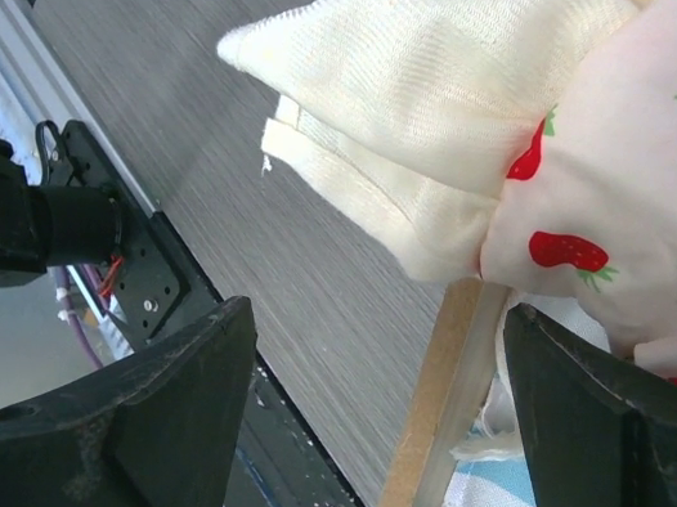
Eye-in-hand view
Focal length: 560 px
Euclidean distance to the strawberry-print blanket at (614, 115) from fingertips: 81 mm
